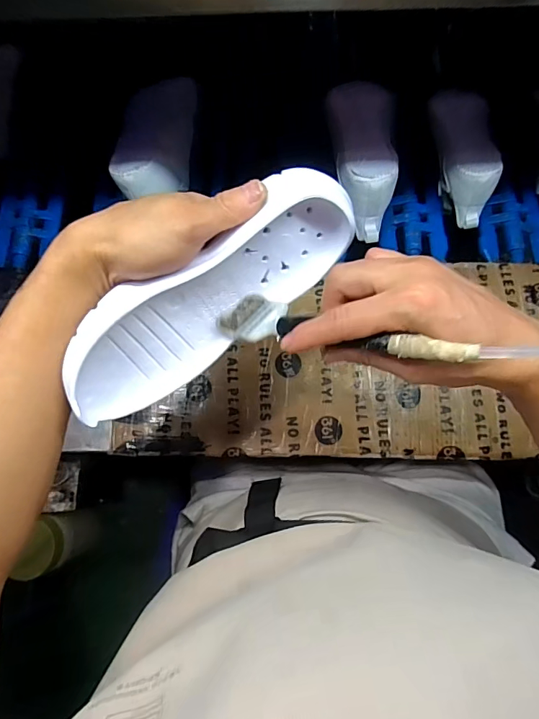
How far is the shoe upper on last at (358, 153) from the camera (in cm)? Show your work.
Edges: (357, 82), (372, 244)
Physical span ≈ 21.1 cm
Span in pixels = sqrt((372 - 357)^2 + (244 - 82)^2) = 163 px
Focal length ≈ 440 px
Depth = focal length * physical span / span in pixels = 440 * 21.1 / 163 = 57.0 cm
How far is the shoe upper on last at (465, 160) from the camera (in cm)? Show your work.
Edges: (448, 90), (477, 226)
Physical span ≈ 19.0 cm
Span in pixels = sqrt((477 - 448)^2 + (226 - 90)^2) = 139 px
Depth = focal length * physical span / span in pixels = 440 * 19.0 / 139 = 60.1 cm
